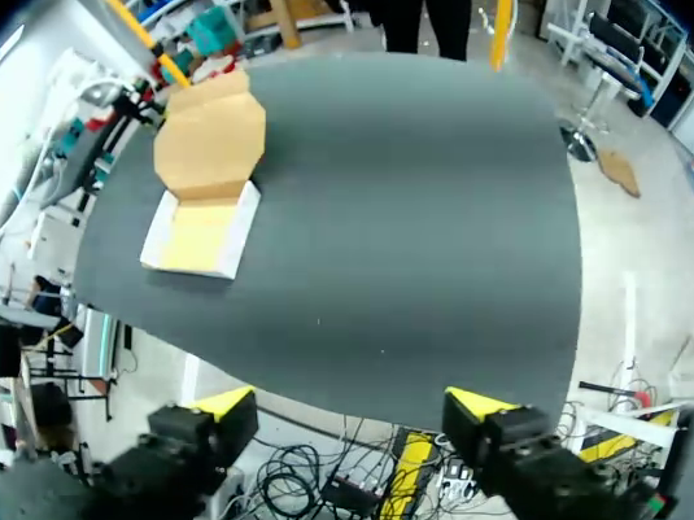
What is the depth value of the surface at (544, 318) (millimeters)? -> That's 275 millimeters.
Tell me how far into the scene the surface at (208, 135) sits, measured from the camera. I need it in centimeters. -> The camera is 36.1 centimeters from the surface at (208, 135).
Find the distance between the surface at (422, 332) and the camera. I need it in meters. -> Roughly 0.302 meters.
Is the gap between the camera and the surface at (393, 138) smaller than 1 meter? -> yes
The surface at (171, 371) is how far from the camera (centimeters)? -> 115.9 centimeters from the camera.
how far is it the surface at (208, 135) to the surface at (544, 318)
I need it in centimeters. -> Close to 55.0 centimeters.
